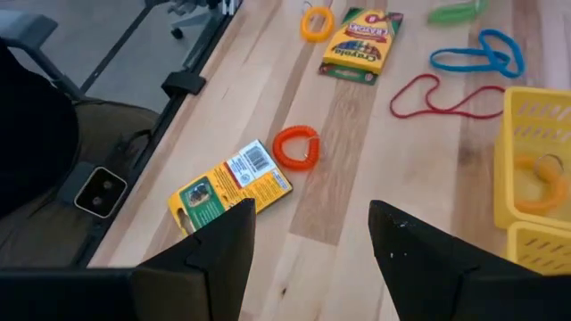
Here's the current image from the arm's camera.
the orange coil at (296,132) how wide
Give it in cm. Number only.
4.9
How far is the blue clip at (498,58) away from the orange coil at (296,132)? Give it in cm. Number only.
23.7
